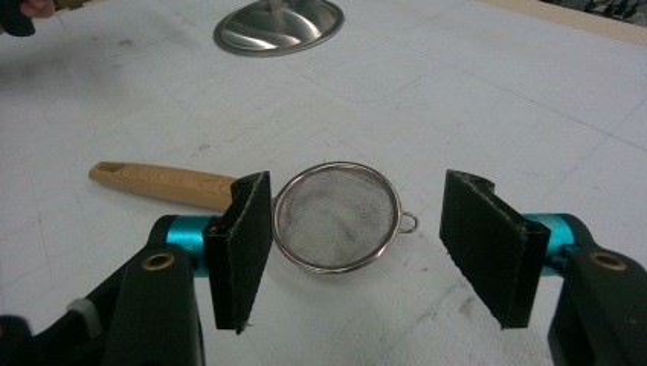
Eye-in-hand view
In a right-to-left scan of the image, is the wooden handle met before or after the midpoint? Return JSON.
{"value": "after"}
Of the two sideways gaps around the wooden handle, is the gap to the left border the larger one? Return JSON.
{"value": "no"}
